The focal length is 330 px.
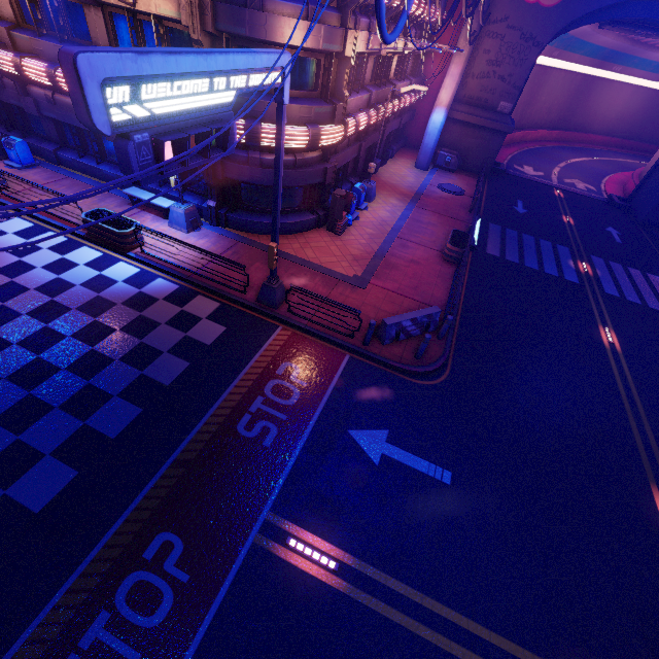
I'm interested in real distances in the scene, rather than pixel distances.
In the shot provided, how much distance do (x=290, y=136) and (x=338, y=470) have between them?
11.8 meters

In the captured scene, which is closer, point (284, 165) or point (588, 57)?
point (284, 165)

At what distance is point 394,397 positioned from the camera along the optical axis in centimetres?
1027

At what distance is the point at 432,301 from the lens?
14.0m

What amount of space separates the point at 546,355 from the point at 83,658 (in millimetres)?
15239

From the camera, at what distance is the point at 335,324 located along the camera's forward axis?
11.9 metres

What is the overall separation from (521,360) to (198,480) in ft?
38.0

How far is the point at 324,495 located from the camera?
7863 millimetres

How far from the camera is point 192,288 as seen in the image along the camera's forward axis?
12.4 m

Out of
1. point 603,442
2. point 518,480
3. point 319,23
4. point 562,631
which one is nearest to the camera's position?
point 562,631

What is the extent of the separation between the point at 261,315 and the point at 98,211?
8.29m

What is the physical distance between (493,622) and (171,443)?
8.01m

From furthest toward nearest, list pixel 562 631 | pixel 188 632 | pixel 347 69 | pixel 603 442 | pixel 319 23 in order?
1. pixel 347 69
2. pixel 319 23
3. pixel 603 442
4. pixel 562 631
5. pixel 188 632

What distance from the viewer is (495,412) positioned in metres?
10.5

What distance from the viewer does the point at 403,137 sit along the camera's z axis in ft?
102

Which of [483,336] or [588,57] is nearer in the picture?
[483,336]

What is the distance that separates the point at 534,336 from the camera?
13688 millimetres

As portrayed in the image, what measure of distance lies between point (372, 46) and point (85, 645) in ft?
70.5

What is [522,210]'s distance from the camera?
24.5m

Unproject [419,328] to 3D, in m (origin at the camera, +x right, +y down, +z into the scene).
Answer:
(3.28, -0.02, 12.00)

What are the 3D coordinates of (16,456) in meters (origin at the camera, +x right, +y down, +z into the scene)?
(-7.04, 2.86, 7.42)

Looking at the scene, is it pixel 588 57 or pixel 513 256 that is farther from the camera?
pixel 588 57

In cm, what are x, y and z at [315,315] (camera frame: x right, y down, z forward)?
(-49, -49, 1160)
